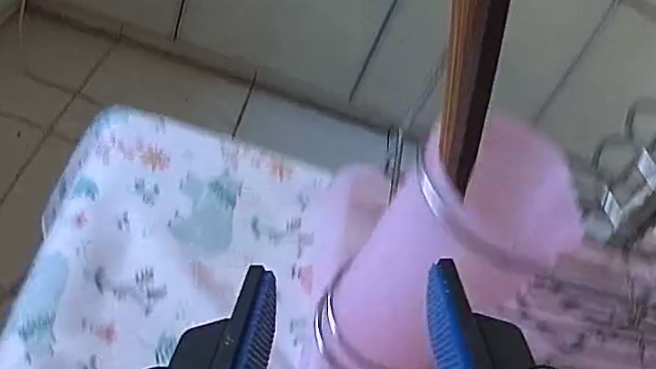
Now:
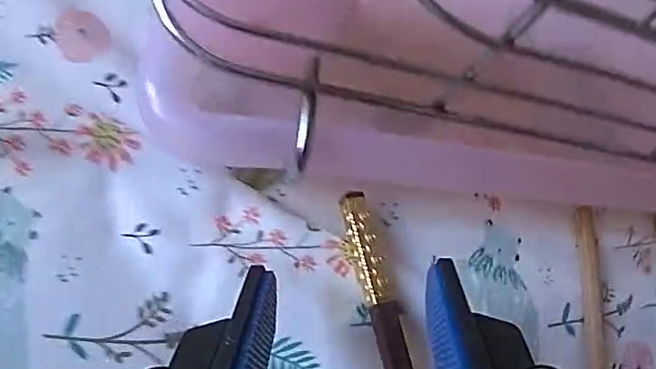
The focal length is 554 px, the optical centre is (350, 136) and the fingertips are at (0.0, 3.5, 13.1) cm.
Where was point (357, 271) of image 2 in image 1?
out of view
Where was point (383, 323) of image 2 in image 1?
out of view
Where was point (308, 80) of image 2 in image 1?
out of view
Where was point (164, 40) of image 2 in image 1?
[318, 360]
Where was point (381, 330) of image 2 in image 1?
out of view
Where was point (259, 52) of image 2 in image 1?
out of view
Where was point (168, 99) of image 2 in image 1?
out of view
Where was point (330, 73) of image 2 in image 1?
out of view
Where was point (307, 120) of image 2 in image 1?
out of view
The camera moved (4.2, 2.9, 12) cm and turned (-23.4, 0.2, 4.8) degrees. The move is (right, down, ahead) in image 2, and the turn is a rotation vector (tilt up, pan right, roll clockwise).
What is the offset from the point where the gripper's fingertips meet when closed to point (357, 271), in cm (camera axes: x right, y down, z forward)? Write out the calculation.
Same point in image 1: out of view, so can't triangulate
Depth ≈ 17.1 cm
Right of the camera = (x − centre x) × depth ÷ focal length = (357 − 350) × 17.1 ÷ 554 = 0.2 cm
Down from the camera = (y − centre y) × depth ÷ focal length = (271 − 136) × 17.1 ÷ 554 = 4.2 cm
Offset = (right, down, depth) − fingertips = (0.2, 4.2, 17.1) − (0.0, 3.5, 13.1) = (0.2, 0.7, 4.0) cm
Is that point where the fingertips would close? no
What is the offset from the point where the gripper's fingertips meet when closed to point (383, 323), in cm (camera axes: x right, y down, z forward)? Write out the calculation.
Same point in image 1: out of view, so can't triangulate
Depth ≈ 16.0 cm
Right of the camera ≈ 1.0 cm
Down from the camera ≈ 5.6 cm
Offset = (right, down, depth) − fingertips = (1.0, 5.6, 16.0) − (0.0, 3.5, 13.1) = (1.0, 2.1, 2.9) cm
Is that point where the fingertips would close? no
